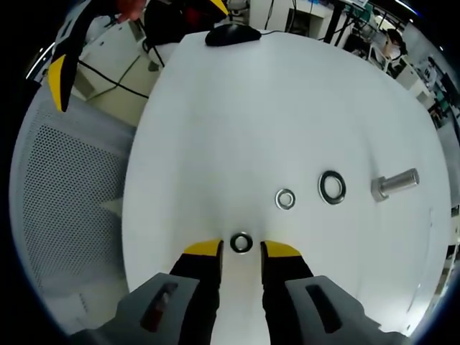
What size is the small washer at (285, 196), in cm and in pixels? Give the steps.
True size: about 1.9 cm
Edge pixels: (285, 188), (285, 209)
Size in the image = 209 - 188 = 21 px
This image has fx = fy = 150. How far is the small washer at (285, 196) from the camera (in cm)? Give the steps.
Distance from the camera = focal length * true size / size in the image = 150 * 1.9 / 21 = 13.6 cm
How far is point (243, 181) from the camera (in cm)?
13.5
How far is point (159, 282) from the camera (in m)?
0.051
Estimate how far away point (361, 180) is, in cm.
13.2
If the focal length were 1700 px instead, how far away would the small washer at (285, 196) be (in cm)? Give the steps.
Distance from the camera = focal length * true size / size in the image = 1700 * 1.9 / 21 = 153.8 cm
